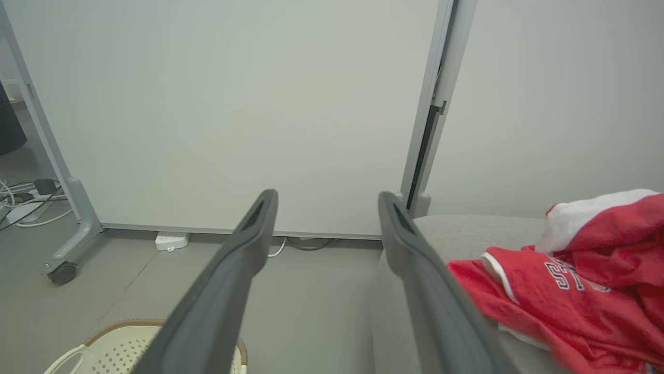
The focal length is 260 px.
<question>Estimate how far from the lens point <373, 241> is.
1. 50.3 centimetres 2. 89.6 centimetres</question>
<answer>2. 89.6 centimetres</answer>
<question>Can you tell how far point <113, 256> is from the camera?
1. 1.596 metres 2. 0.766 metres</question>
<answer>2. 0.766 metres</answer>
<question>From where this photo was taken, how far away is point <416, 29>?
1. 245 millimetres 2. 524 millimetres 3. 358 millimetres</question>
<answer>2. 524 millimetres</answer>
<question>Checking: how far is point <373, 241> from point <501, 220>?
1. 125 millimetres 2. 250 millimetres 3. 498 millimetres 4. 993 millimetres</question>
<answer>3. 498 millimetres</answer>
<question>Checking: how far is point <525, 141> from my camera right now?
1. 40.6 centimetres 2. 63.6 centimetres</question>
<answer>2. 63.6 centimetres</answer>
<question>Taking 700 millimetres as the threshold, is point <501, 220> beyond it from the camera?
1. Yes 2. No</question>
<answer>2. No</answer>
